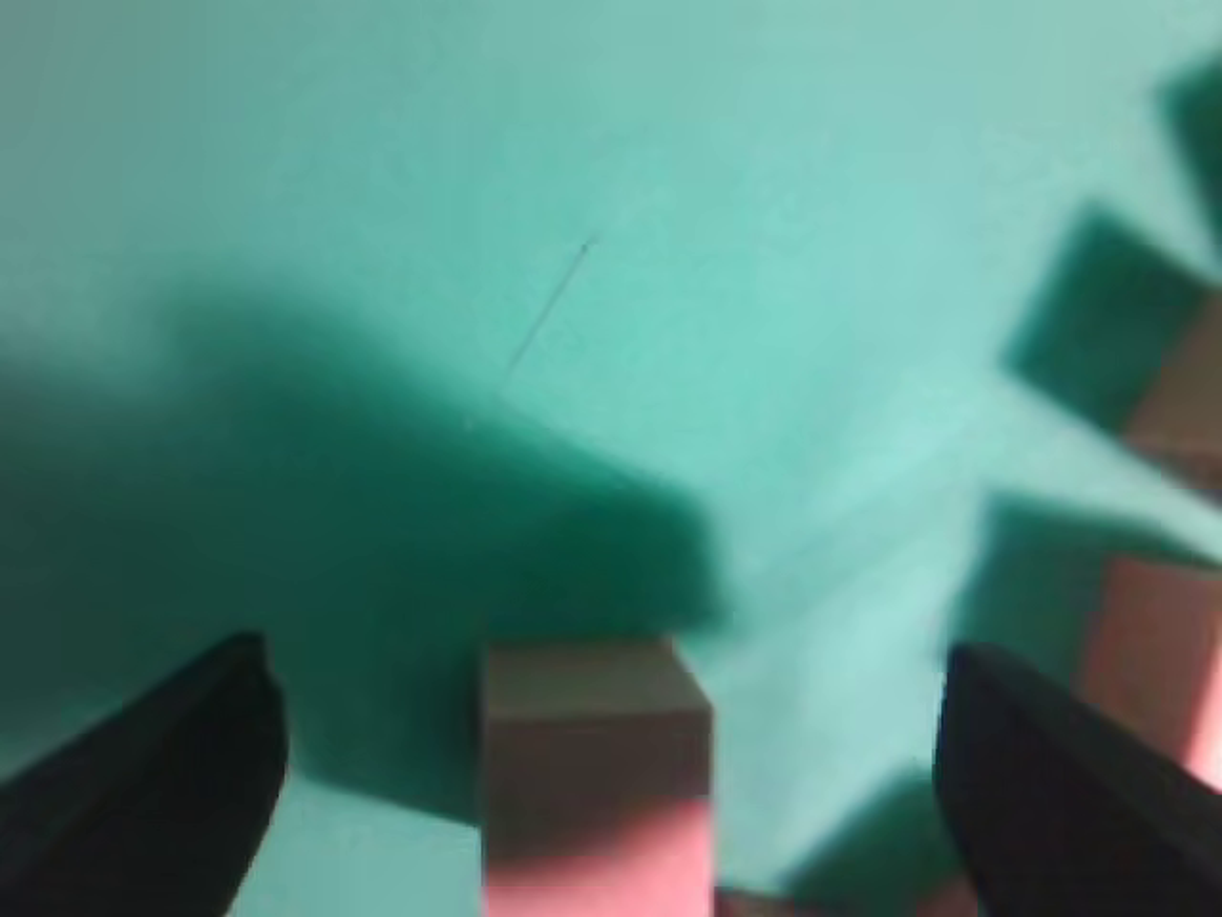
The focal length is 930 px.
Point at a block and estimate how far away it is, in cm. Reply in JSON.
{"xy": [596, 768], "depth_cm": 11.7}
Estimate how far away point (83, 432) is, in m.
0.138
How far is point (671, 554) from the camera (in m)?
0.152
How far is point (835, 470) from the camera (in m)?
0.155
